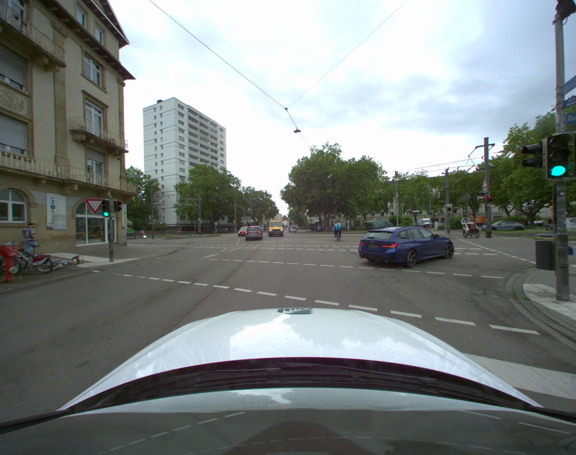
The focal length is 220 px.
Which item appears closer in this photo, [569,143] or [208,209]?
[569,143]

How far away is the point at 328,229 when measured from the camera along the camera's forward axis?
168 ft

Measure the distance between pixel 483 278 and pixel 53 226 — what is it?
851 inches

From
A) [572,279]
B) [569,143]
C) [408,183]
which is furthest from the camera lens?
[408,183]

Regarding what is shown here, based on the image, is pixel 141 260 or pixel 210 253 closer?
pixel 141 260

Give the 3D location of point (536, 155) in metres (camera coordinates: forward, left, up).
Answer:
(4.43, -5.02, 1.43)

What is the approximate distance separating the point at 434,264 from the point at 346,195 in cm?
3928

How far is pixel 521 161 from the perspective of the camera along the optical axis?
4538 mm

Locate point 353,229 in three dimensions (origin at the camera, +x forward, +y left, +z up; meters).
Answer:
(50.34, -14.46, -0.80)

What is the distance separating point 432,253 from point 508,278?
2.47m

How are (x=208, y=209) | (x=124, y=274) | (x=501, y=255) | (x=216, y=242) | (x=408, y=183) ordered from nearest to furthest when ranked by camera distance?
(x=124, y=274) → (x=501, y=255) → (x=216, y=242) → (x=208, y=209) → (x=408, y=183)

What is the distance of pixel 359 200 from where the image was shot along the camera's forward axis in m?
47.8

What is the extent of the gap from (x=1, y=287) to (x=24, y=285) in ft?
1.36

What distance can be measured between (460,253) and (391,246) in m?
5.54

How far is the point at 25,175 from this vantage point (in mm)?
11634

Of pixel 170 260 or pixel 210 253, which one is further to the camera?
pixel 210 253

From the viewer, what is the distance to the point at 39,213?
12686mm

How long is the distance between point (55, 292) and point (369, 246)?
30.8ft

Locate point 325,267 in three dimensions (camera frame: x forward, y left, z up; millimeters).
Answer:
(7961, -1227, -1497)

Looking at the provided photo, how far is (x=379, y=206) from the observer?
7368 cm

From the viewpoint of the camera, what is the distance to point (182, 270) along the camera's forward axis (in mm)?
8049

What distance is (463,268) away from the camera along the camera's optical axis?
7.46 m

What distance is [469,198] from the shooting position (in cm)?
5932
